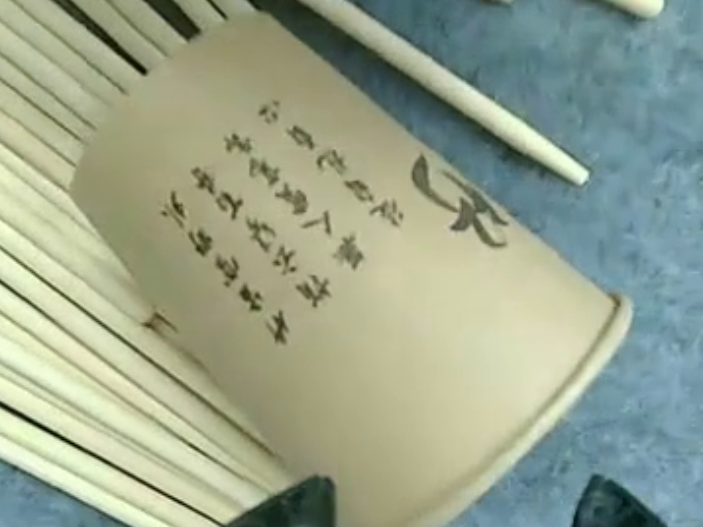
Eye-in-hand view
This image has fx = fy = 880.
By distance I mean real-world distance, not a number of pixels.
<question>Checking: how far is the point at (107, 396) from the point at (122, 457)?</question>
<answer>About 16 mm</answer>
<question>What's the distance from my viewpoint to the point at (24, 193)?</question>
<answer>About 215 mm</answer>
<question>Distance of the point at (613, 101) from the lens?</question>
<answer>About 202 mm</answer>
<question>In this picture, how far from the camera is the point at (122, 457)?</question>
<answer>About 216 mm</answer>
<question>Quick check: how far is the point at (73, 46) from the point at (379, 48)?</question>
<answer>About 71 mm</answer>
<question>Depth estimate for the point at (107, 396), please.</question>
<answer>About 215 mm</answer>
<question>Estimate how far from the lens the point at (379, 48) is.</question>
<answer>About 201 mm</answer>
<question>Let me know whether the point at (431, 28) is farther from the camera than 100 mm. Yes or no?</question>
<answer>Yes</answer>
